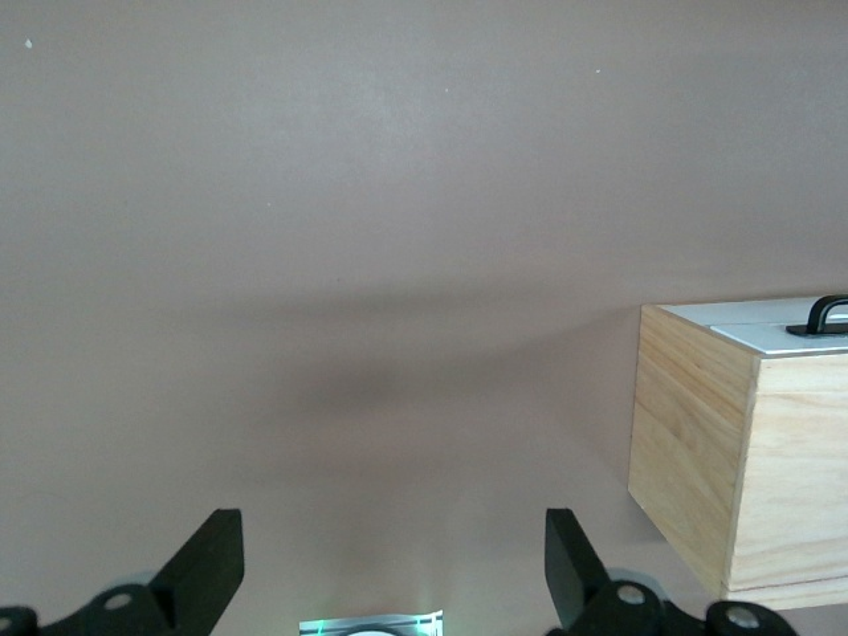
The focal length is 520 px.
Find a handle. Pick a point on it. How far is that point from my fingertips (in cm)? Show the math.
Where the fingertips would meet: pixel (396, 518), depth ≈ 16.4 cm
Handle: pixel (816, 325), depth ≈ 46.2 cm
Ahead = object depth − fingertip depth = 46.2 − 16.4 = 29.8 cm
Right of the fingertips ≈ 36.3 cm
Down from the fingertips ≈ -6.1 cm
Straight-line distance = √(ahead² + right² + down²) = √(29.8² + 36.3² + (-6.1)²) = 47.4 cm
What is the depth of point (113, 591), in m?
0.104
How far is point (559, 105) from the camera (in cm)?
54.1
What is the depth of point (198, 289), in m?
0.560
